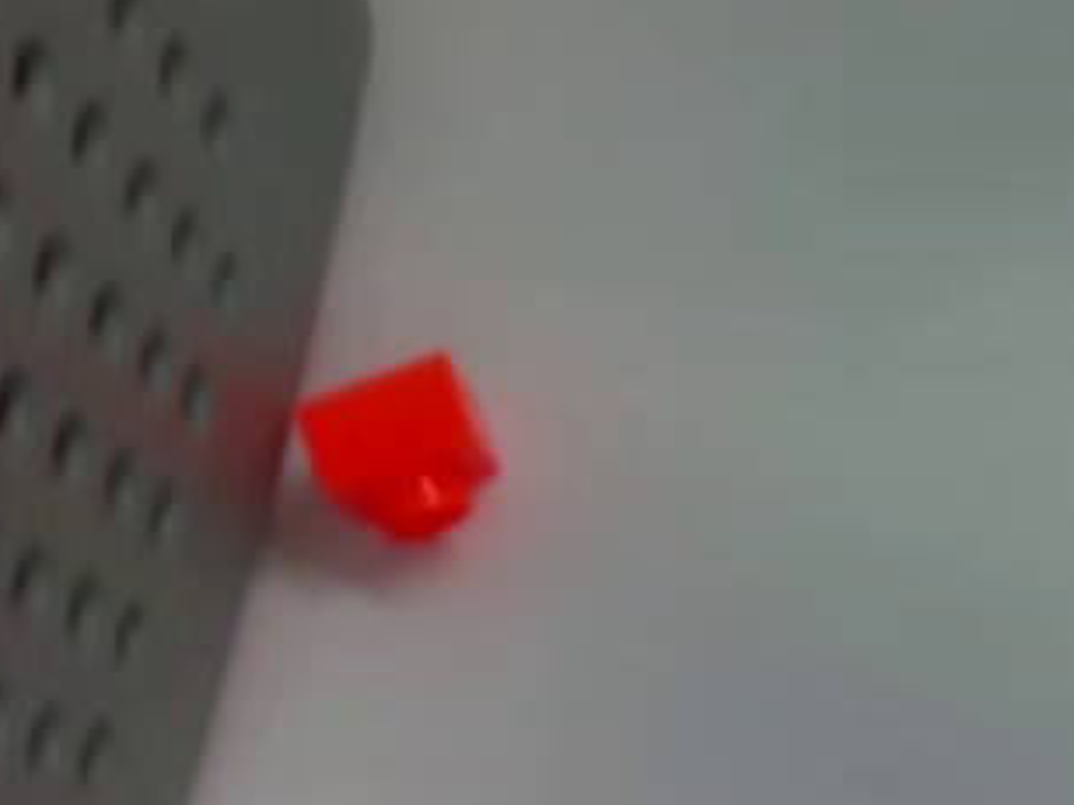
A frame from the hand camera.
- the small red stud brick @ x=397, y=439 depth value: 0.205 metres
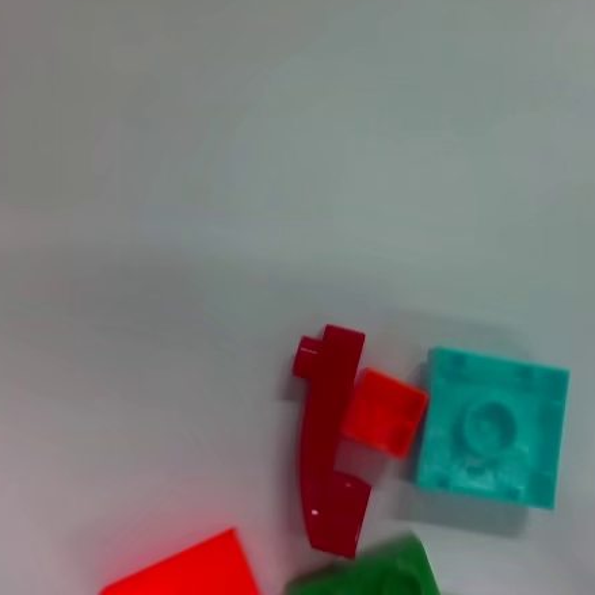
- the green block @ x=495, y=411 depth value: 0.190 metres
